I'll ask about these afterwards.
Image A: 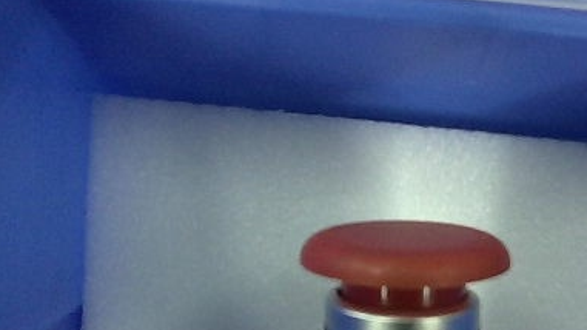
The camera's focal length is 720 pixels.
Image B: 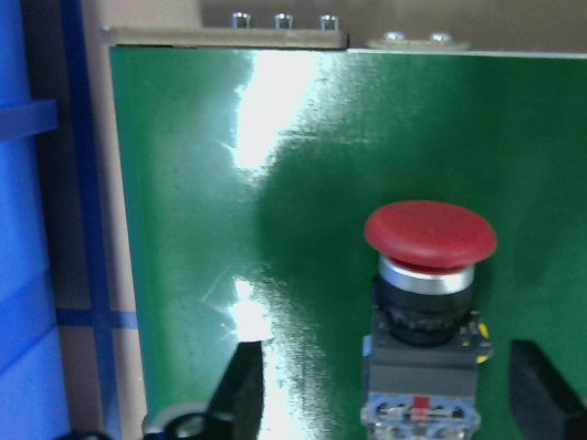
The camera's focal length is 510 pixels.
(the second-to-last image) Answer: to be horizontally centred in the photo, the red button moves left.
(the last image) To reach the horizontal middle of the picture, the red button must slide left.
